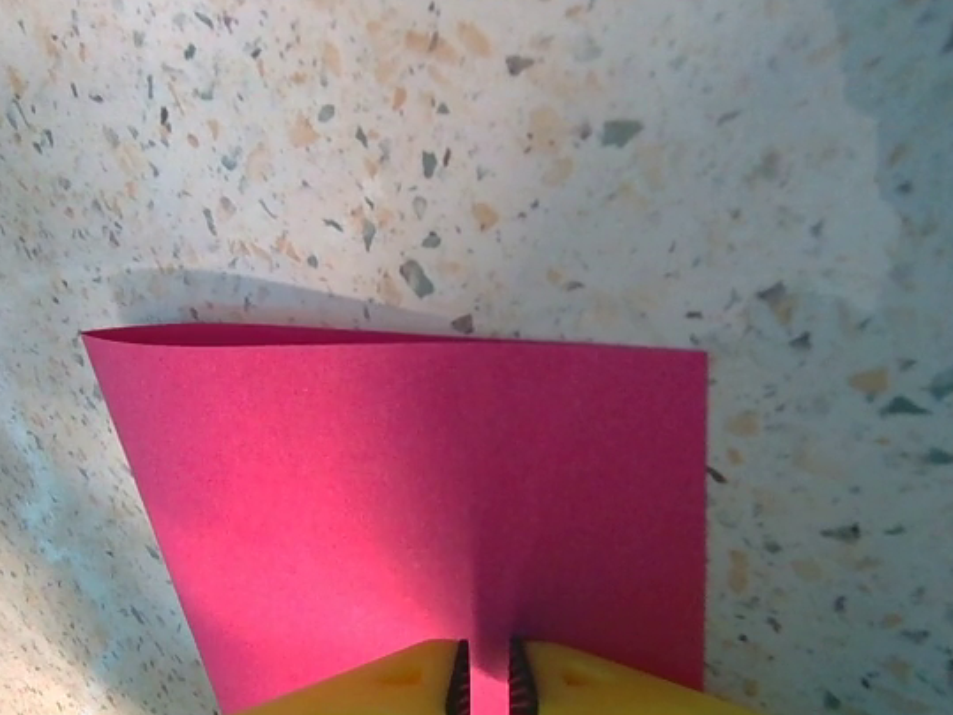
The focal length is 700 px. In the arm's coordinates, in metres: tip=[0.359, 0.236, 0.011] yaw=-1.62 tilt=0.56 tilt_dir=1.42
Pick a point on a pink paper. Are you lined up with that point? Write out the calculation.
Pink paper: at (361, 496)
Where the gripper would land: (494, 668)
Gap right in the image: about -0.019 m
Gap up in the image: about 0.022 m
Image right, in the arm's axes = (cos(yaw), sin(yaw)) = (cos(-1.62), sin(-1.62)) = (-0.049, -0.999)
Image up, in the arm's axes = (-sin(yaw), cos(yaw)) = (0.999, -0.049)
Move = gap right * image right + gap up * image up = -0.019 * (-0.049, -0.999) + 0.022 * (0.999, -0.049) = (0.023, 0.018) m
New position = tip + move = (0.359, 0.236) + (0.023, 0.018) = (0.382, 0.254) m
Length of the move = sqrt(0.023^2 + 0.018^2) = 0.029 m
Lined up (within 0.02 m)? 0.029 >= 0.02, so no
